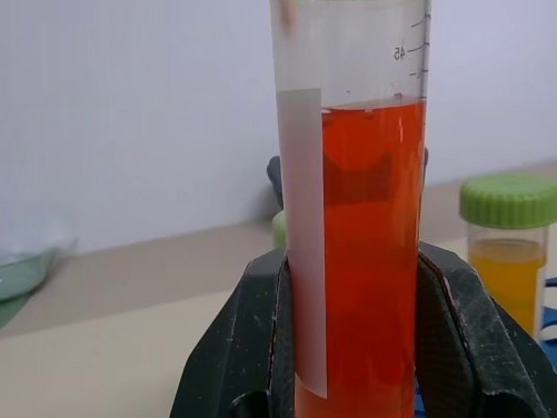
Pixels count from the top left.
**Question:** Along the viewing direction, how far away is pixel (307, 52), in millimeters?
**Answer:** 69 millimeters

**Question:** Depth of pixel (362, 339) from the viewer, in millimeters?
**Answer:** 78 millimeters

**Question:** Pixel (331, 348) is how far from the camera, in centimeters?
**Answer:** 8.0 centimeters

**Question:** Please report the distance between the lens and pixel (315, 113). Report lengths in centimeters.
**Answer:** 7.0 centimeters

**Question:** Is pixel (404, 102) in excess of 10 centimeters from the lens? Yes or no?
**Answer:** no

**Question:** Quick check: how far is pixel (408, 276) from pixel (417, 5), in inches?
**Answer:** 1.8 inches

